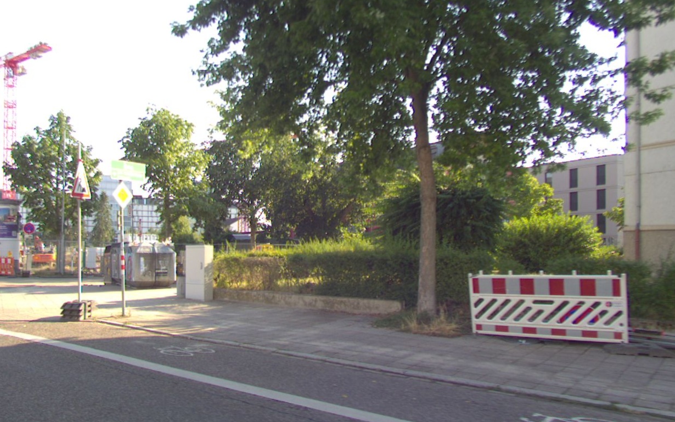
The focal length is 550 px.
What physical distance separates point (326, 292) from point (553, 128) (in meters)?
5.56

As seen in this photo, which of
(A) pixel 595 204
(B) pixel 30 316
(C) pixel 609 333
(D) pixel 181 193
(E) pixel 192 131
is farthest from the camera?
(A) pixel 595 204

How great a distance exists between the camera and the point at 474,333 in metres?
9.51

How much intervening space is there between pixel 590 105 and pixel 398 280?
14.9ft

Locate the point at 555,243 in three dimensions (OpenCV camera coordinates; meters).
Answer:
(9.11, 1.40, 24.73)

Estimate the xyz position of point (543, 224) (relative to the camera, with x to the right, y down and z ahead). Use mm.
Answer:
(8859, 630, 25388)

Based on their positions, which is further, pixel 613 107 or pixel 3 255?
pixel 3 255

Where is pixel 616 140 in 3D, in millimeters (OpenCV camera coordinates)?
(5309, -1300, 11471)

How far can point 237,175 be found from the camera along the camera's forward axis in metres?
34.1

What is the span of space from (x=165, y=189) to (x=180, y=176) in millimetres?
1583

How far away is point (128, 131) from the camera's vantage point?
2302 cm

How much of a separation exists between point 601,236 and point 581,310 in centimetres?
1710

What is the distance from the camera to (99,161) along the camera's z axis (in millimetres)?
32087

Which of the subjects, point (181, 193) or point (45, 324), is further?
point (181, 193)

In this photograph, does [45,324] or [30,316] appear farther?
[30,316]

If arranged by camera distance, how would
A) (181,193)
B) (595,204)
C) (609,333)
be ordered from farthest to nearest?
(595,204) > (181,193) > (609,333)

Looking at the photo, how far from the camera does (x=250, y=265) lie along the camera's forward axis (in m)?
13.9

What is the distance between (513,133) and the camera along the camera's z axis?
35.1ft

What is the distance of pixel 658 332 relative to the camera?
8257 millimetres

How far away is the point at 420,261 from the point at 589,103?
13.5 ft

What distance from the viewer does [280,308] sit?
12.9 meters

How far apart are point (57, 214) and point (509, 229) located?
26163 millimetres

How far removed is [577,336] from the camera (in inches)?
337
